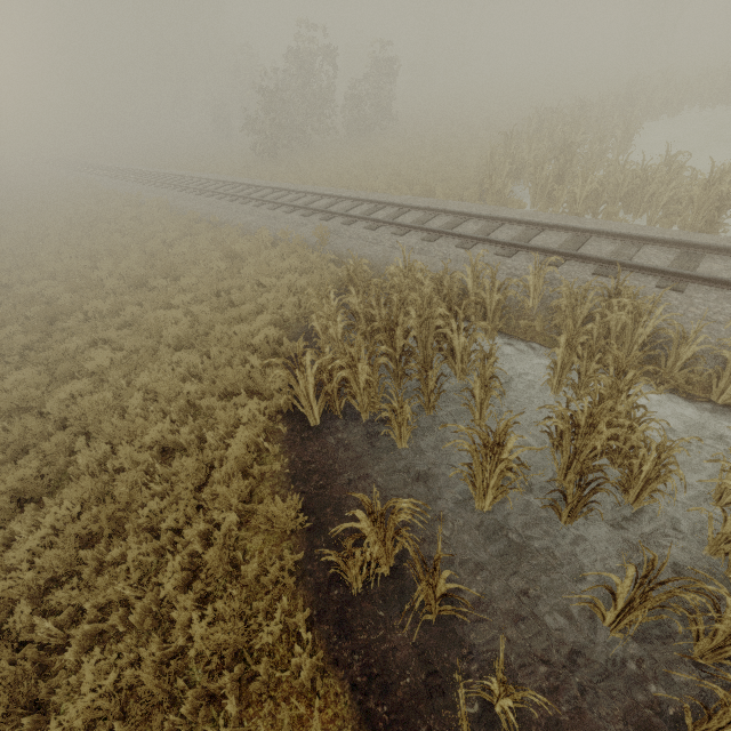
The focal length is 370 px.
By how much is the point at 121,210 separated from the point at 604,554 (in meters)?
26.8

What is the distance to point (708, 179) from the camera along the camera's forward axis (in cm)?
920

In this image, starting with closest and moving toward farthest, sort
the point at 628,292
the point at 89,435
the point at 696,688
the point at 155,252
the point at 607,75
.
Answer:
the point at 696,688, the point at 628,292, the point at 89,435, the point at 155,252, the point at 607,75

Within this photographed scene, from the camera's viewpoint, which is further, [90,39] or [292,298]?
[90,39]

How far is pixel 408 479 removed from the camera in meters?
5.93

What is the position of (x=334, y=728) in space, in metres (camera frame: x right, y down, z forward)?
(-0.33, 3.77, 3.80)

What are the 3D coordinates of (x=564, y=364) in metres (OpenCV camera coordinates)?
(3.46, -0.01, 6.35)

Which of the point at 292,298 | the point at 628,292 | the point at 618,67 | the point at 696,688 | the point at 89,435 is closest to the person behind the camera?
the point at 696,688

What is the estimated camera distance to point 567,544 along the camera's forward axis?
4879 millimetres

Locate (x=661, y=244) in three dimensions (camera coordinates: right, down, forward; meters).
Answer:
(7.13, -2.90, 8.79)

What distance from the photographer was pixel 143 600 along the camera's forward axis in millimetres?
4848

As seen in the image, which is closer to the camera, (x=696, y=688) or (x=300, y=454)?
(x=696, y=688)

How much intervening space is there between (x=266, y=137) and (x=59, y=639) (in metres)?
28.3

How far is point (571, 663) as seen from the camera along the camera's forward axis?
396cm

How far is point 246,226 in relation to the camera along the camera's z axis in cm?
1572

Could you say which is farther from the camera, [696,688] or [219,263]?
[219,263]

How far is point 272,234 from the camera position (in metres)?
14.5

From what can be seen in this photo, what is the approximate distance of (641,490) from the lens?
4832 millimetres

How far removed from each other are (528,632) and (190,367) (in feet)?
26.6

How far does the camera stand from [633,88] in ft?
75.0

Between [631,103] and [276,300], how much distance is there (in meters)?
23.9
